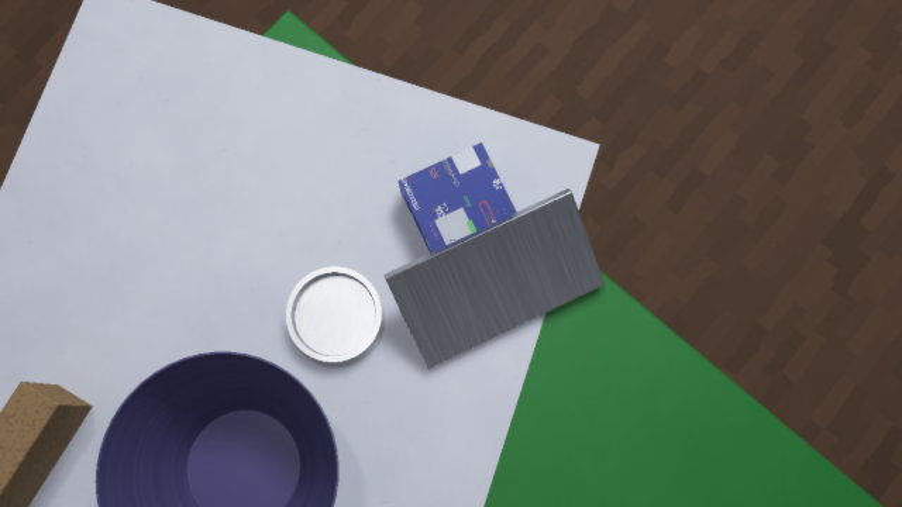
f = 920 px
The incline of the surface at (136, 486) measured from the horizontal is 64°.
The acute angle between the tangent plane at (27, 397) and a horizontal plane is 1°.
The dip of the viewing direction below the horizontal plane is 80°.
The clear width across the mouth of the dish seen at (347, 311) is 0.06 m.
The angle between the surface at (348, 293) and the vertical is 90°.
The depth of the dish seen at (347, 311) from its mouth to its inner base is 0.01 m.
